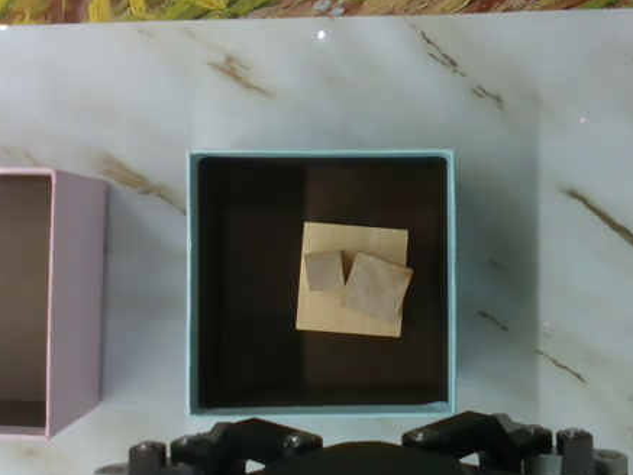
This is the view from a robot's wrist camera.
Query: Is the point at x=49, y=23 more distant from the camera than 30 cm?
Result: Yes
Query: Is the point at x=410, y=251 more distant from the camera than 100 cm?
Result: No
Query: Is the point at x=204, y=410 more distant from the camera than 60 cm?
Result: No
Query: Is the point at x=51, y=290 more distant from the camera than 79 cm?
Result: No
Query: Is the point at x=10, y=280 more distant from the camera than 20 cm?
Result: Yes
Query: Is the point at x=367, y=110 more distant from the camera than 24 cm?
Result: Yes
